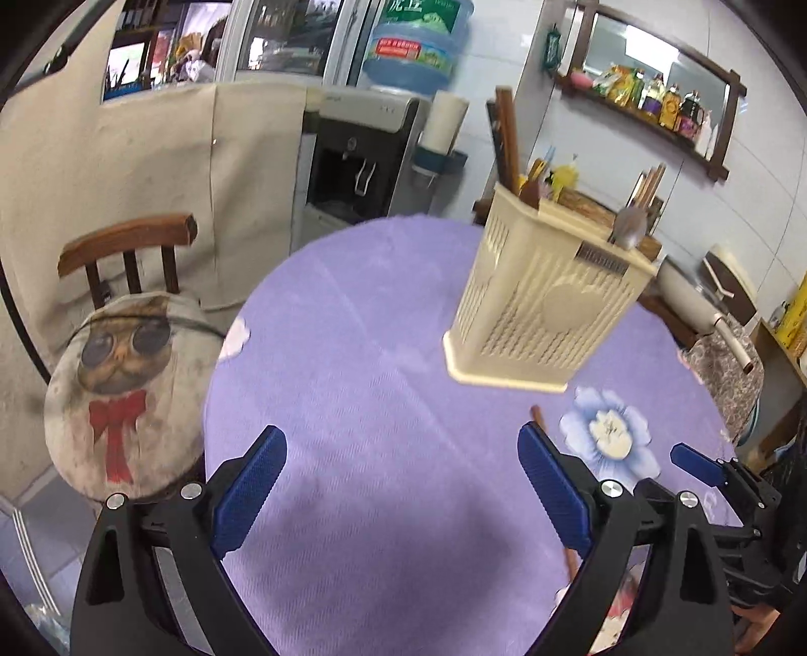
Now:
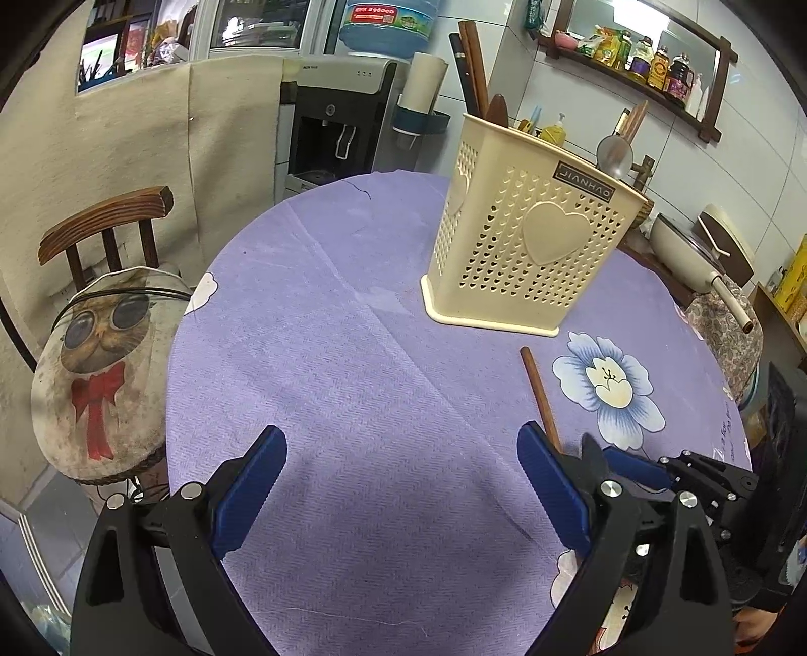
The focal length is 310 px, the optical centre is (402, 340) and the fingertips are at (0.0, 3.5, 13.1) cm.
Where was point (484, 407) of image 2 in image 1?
[499, 463]
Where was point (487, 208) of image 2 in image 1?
[513, 284]
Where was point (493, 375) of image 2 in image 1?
[507, 433]
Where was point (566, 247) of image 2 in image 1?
[580, 317]
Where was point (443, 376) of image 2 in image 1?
[463, 434]
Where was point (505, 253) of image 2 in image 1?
[524, 323]
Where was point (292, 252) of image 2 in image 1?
[321, 303]
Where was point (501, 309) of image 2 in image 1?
[516, 371]
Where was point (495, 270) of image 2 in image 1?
[514, 339]
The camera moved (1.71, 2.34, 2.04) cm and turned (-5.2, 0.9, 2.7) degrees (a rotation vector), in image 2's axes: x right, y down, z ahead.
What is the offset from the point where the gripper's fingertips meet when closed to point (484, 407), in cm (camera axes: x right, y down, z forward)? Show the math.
Same point in image 1: (499, 463)
Lens distortion: too large to triangulate
Depth ≈ 19.7 cm
Right of the camera ≈ 5.4 cm
Down from the camera ≈ 4.5 cm
From the fingertips = (right, down, depth) - fingertips = (5.4, 4.5, 19.7) - (0.0, 3.5, 13.1) = (5.4, 1.0, 6.6) cm
Is that point where the fingertips would close? no
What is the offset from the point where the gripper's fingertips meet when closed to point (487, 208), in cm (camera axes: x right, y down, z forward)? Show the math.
Same point in image 1: (513, 284)
Lens distortion: too large to triangulate
Depth ≈ 17.5 cm
Right of the camera ≈ 5.3 cm
Down from the camera ≈ -8.2 cm
From the fingertips = (right, down, depth) - fingertips = (5.3, -8.2, 17.5) - (0.0, 3.5, 13.1) = (5.3, -11.7, 4.4) cm
Is that point where the fingertips would close? no
